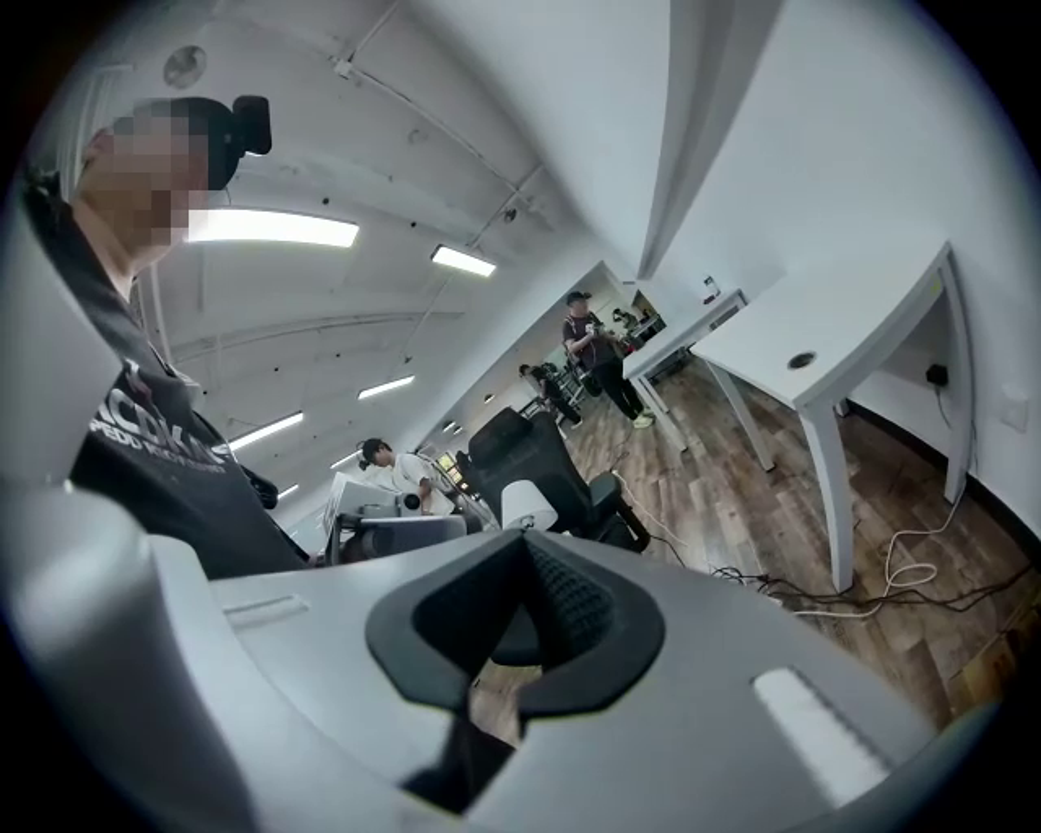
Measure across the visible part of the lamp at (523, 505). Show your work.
Actual size ≈ 18.0 cm
Opposite edges: (501, 505), (550, 505)
Size in the image = 550 − 501 = 49 px
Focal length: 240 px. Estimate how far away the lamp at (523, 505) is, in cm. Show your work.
Depth = focal length × actual size / size in the image = 240 × 18.0 / 49 = 88.2 cm
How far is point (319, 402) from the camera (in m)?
3.911
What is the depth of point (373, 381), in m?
4.750
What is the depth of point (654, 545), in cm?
113.7
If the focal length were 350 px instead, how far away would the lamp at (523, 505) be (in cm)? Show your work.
Depth = focal length × actual size / size in the image = 350 × 18.0 / 49 = 128.6 cm
